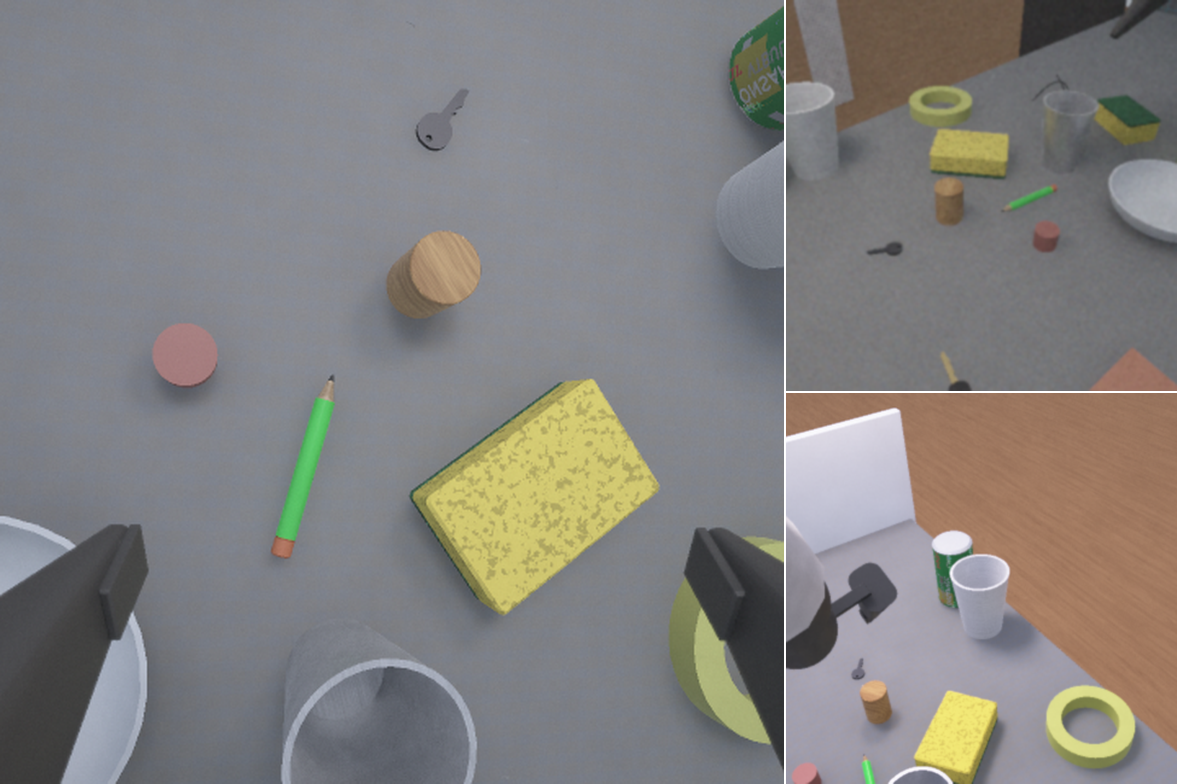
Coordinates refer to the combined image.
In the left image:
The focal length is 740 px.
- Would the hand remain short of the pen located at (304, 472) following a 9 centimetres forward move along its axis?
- Yes.
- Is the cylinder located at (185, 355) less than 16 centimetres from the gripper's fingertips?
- No.
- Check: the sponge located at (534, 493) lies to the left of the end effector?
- No.
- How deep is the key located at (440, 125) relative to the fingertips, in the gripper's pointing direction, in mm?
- 319 millimetres.
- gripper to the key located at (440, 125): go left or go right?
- Right.
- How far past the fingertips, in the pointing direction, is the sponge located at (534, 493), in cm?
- 19.8 centimetres.
